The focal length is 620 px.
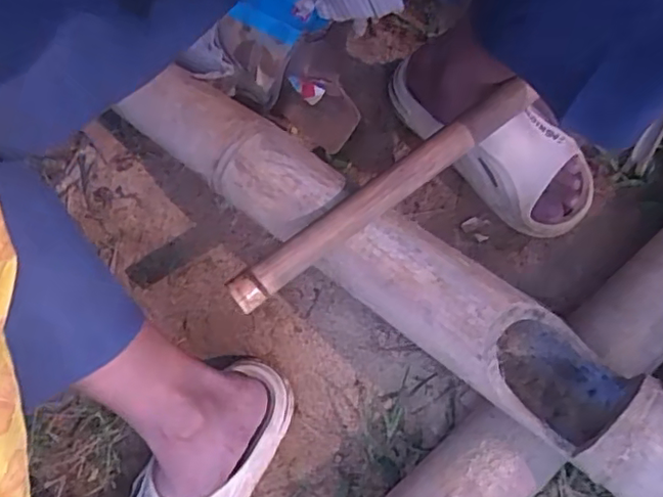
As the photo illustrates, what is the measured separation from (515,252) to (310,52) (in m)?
0.305

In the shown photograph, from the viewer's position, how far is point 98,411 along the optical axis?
25.69 inches

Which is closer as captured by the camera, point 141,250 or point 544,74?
point 544,74

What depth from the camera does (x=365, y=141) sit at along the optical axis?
0.744 m

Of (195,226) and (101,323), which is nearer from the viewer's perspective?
(101,323)

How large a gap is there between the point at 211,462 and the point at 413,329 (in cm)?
21.8

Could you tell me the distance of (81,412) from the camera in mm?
654

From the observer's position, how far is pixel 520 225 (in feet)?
2.209

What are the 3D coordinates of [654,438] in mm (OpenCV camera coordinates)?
(231, 136, 441)

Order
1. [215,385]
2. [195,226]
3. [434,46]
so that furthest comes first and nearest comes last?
[195,226], [434,46], [215,385]

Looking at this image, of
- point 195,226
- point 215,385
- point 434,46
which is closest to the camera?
point 215,385

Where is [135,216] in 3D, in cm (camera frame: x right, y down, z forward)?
(-23.1, -3.8, 72.5)

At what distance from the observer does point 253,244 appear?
696 mm

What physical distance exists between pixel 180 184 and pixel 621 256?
19.57 inches

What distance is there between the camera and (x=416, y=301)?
0.521 metres

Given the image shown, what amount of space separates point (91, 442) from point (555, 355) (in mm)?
476

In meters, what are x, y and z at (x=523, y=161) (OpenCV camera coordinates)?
(0.203, -0.093, 0.651)

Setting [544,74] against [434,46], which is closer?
[544,74]

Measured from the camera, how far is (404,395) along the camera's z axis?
0.635 m

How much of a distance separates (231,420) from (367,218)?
0.743 feet

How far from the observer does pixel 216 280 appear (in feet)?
2.275

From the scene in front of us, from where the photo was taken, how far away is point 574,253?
683mm

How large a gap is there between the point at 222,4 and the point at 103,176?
29.3 cm
